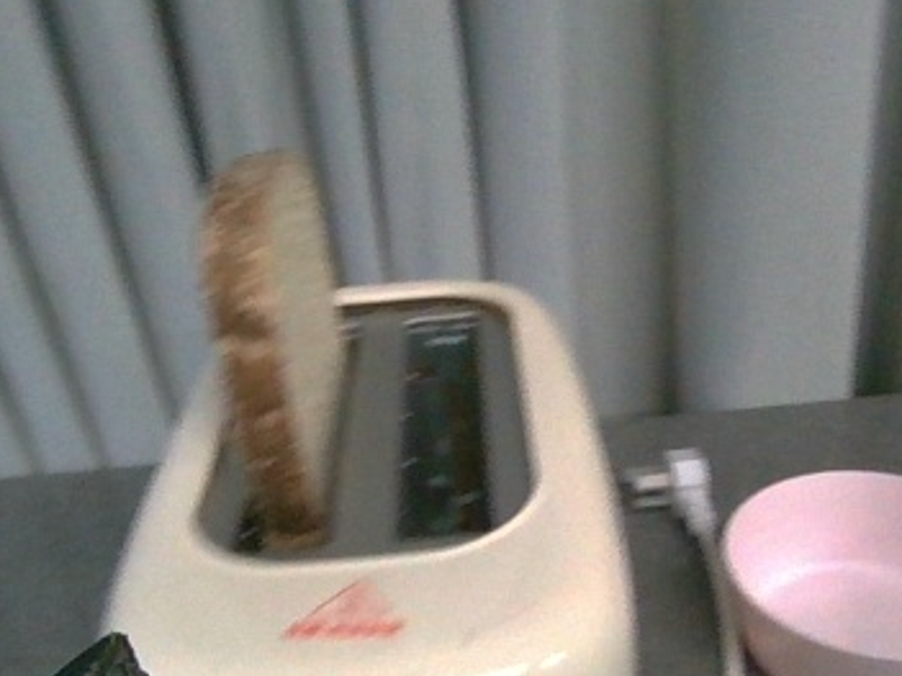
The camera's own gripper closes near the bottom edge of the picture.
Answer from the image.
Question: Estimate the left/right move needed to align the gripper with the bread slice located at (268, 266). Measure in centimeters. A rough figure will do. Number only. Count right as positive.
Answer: -6

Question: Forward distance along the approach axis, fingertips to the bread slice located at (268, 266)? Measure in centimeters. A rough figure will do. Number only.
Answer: 17

